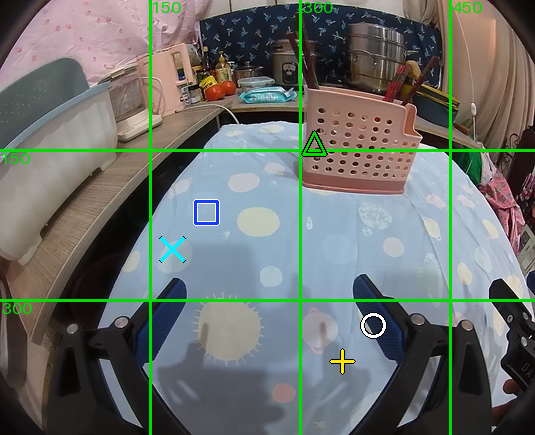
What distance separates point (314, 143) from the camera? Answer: about 10.4 in
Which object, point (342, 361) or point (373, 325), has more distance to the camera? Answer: point (342, 361)
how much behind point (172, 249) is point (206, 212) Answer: about 1.7 in
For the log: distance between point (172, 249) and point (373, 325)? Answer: about 9.1 in
